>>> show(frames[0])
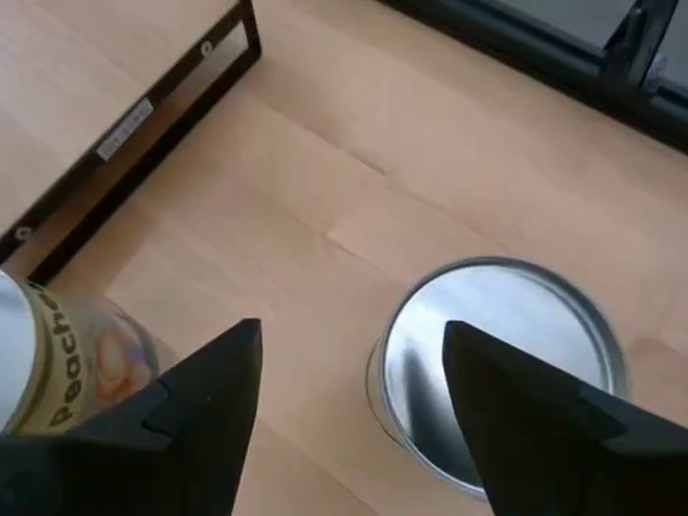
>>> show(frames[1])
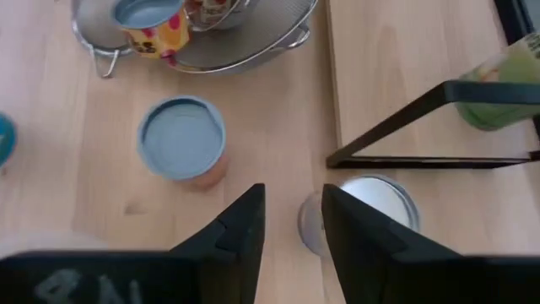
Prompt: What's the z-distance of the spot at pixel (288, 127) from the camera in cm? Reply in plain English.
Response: The z-distance from the camera to the spot at pixel (288, 127) is 30 centimeters.

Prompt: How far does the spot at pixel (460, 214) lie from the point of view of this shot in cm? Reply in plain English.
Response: The spot at pixel (460, 214) sits 30 centimeters from the camera.

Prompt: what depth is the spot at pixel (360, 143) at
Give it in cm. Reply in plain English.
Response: In this image, the depth of the spot at pixel (360, 143) is roughly 22 centimeters.

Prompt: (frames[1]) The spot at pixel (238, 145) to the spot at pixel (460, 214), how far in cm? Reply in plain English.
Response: Going straight from the spot at pixel (238, 145) to the spot at pixel (460, 214) covers 26 centimeters.

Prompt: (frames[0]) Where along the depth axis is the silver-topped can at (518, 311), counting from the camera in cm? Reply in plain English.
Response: The silver-topped can at (518, 311) has a depth from the camera of 15 centimeters.

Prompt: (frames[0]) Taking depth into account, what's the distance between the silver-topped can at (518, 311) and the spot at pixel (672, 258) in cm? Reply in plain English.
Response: Between the silver-topped can at (518, 311) and the spot at pixel (672, 258), the distance is 15 centimeters.

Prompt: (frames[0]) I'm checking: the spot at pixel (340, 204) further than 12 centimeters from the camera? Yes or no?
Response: yes

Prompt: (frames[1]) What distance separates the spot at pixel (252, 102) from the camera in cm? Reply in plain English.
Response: The photo places the spot at pixel (252, 102) at a depth of 30 centimeters.

